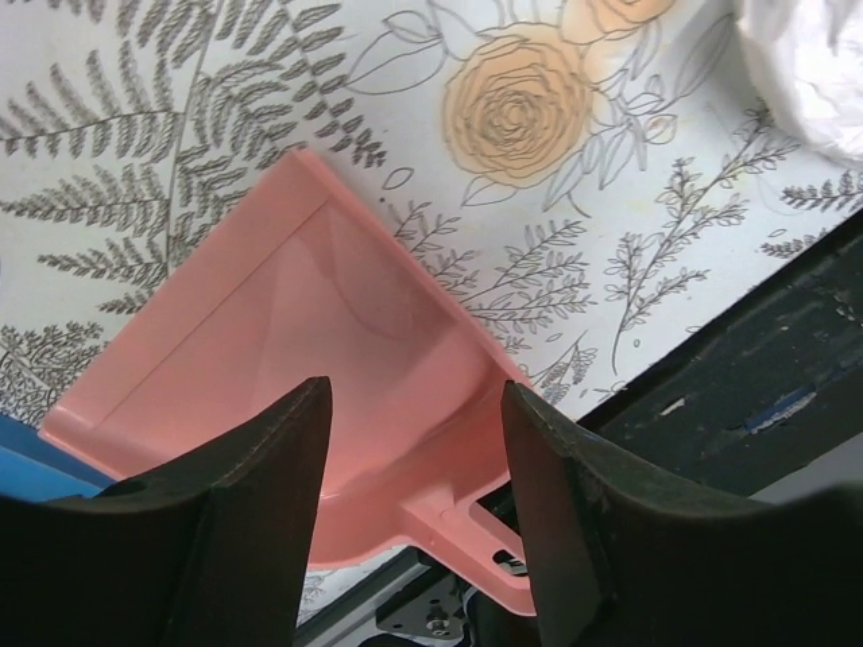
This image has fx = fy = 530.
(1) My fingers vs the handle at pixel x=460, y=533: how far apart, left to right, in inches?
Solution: I'd say 0.7 inches to the right.
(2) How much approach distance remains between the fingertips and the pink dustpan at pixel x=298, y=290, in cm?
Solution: Still 3.3 centimeters.
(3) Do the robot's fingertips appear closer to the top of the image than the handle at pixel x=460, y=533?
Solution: Yes.
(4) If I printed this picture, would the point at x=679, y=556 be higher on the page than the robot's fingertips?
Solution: No.
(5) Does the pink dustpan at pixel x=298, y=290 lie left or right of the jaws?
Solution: Left!
